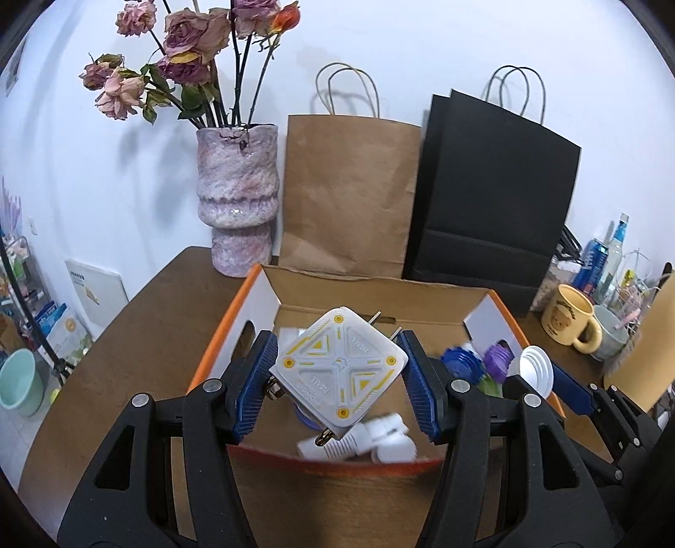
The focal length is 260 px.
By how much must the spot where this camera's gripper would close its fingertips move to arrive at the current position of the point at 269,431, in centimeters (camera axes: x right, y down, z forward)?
(-6.0, 11.6, 6.9)

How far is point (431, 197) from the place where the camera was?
0.32m

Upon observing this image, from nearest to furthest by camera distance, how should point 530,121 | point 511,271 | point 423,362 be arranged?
point 423,362, point 530,121, point 511,271

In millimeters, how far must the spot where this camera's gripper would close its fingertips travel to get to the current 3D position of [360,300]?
216

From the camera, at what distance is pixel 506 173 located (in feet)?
0.94

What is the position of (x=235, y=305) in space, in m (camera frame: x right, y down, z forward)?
(-0.100, 0.038, 0.245)

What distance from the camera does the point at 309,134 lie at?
352mm

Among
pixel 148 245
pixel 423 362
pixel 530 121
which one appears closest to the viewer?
pixel 423 362

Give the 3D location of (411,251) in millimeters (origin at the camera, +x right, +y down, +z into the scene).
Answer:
(115, -25, 385)

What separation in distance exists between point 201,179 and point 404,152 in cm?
29.2

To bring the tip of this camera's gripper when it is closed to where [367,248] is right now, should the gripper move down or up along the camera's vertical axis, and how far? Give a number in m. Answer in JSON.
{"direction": "up", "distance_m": 0.064}

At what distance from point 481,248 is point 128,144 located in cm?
73.5

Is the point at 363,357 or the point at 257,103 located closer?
the point at 363,357

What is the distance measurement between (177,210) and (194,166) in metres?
0.11

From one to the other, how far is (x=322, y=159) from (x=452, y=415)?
364mm

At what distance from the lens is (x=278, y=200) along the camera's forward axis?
1.415ft

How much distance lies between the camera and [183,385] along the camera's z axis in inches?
8.85

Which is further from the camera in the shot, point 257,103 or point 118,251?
point 118,251

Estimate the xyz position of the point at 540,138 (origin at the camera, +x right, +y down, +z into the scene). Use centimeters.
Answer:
(29.3, -18.5, 25.0)

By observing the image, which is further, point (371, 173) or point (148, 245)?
point (148, 245)

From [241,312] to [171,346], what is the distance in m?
0.12

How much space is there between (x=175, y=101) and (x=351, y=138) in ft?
0.86

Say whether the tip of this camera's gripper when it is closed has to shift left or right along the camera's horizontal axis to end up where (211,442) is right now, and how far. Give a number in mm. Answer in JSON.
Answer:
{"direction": "left", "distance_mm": 31}

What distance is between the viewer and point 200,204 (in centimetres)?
34.5

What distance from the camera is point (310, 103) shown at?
362mm

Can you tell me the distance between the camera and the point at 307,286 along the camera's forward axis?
1.100 feet

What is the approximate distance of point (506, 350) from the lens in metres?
0.25
